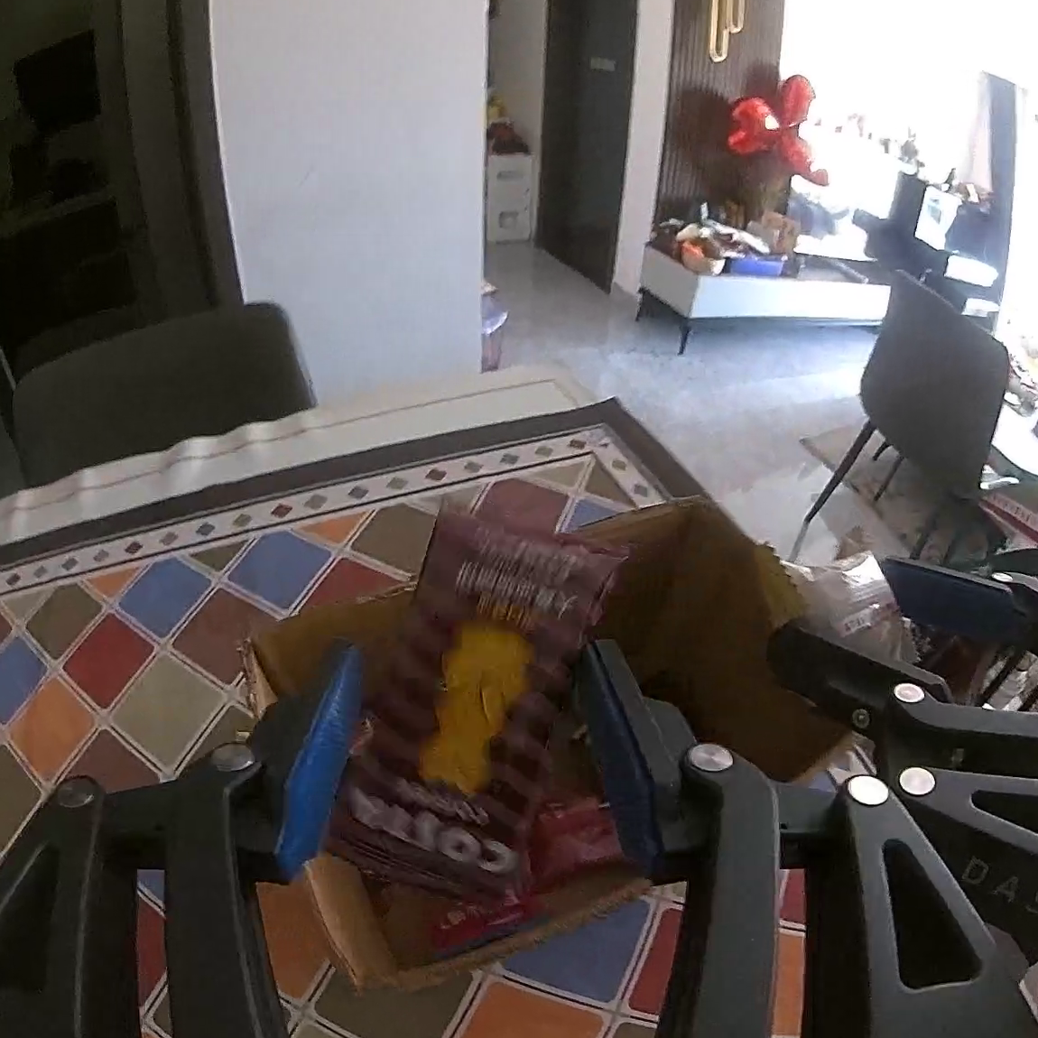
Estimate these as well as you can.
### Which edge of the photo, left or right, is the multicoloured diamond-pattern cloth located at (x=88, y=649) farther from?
right

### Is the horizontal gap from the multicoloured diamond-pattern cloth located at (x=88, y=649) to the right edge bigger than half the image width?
yes

